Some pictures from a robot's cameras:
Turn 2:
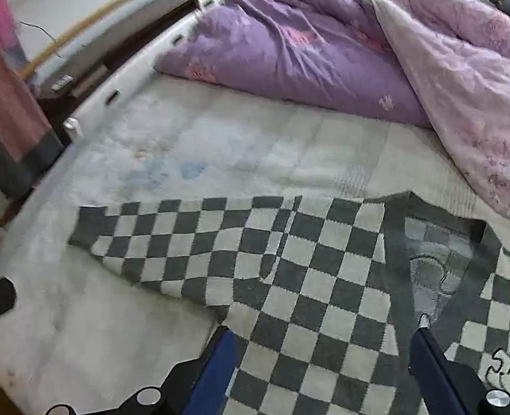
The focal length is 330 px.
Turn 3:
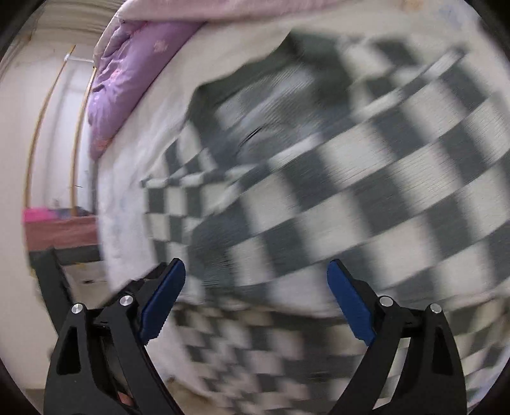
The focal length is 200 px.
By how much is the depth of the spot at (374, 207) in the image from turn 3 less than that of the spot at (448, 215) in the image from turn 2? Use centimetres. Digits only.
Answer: 39.0
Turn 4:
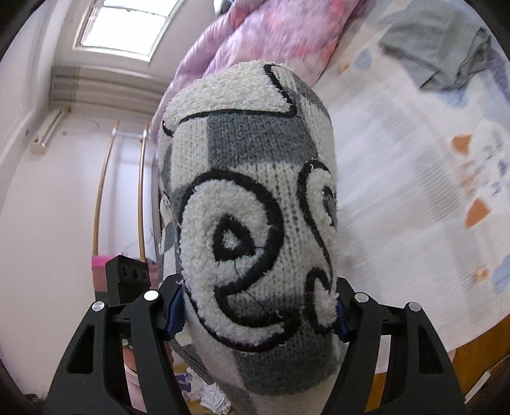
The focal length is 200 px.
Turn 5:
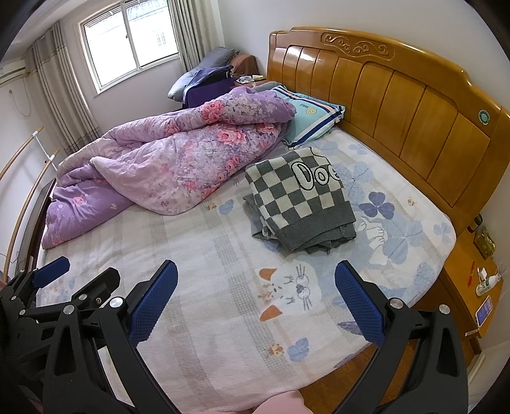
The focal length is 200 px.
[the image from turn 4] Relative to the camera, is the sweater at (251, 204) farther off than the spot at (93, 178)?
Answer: no
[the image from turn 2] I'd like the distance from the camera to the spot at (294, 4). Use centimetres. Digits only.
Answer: 96.0
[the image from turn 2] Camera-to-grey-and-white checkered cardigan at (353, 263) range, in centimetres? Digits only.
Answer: 50.8
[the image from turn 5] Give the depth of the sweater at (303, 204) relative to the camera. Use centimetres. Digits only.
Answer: 59.5
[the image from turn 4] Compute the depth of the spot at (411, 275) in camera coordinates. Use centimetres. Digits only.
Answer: 24.9
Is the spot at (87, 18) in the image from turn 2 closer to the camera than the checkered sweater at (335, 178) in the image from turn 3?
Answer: no
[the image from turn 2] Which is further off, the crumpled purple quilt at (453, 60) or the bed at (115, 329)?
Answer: crumpled purple quilt
